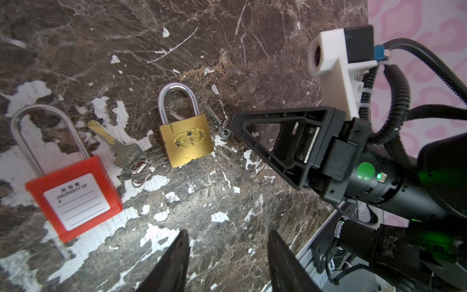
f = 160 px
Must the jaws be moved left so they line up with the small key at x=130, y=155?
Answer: yes
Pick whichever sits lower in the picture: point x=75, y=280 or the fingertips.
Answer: point x=75, y=280
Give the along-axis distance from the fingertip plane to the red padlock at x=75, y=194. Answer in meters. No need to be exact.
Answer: 0.03 m
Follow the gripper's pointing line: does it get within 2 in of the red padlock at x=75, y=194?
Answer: no
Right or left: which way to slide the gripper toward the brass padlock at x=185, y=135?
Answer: left
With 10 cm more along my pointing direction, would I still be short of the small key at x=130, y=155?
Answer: no
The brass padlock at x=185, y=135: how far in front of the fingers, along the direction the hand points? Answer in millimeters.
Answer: 83 mm
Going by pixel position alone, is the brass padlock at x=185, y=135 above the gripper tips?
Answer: yes
